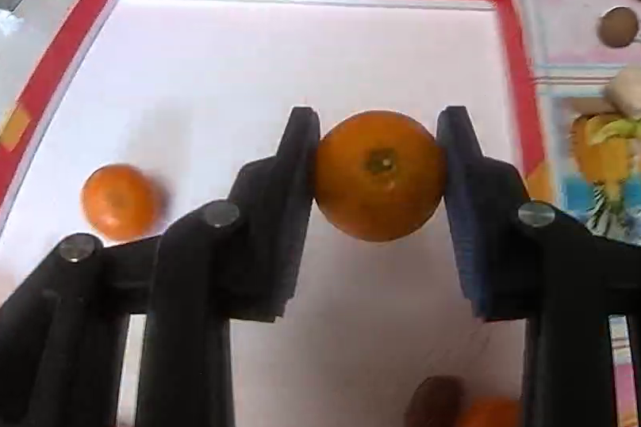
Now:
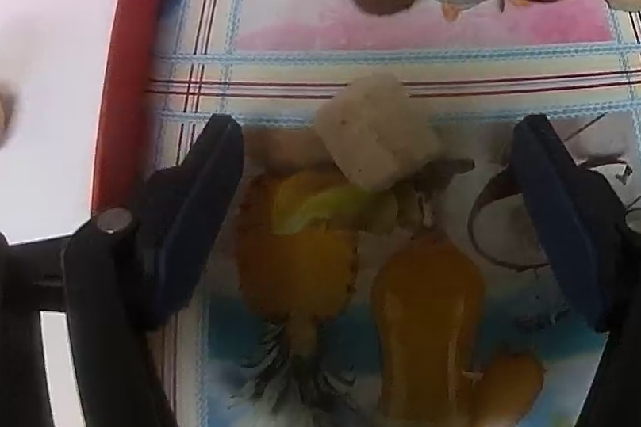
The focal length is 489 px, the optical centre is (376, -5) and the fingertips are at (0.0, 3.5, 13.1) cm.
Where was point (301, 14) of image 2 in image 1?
[578, 47]
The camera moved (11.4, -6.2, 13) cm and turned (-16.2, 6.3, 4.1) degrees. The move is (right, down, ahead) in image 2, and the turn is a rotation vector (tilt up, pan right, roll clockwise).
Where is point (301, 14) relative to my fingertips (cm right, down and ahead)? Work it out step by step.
Same point in image 1: (578, 47)
Lens distortion: too large to triangulate
Depth ≈ 15.5 cm
Right of the camera = (x - centre x) × depth / focal length = (301 - 376) × 15.5 / 489 = -2.4 cm
Down from the camera = (y - centre y) × depth / focal length = (14 - (-5)) × 15.5 / 489 = 0.6 cm
From the fingertips = (right, down, depth) - fingertips = (-2.4, 0.6, 15.5) - (0.0, 3.5, 13.1) = (-2.4, -2.9, 2.4) cm
Is that point where the fingertips would close? no
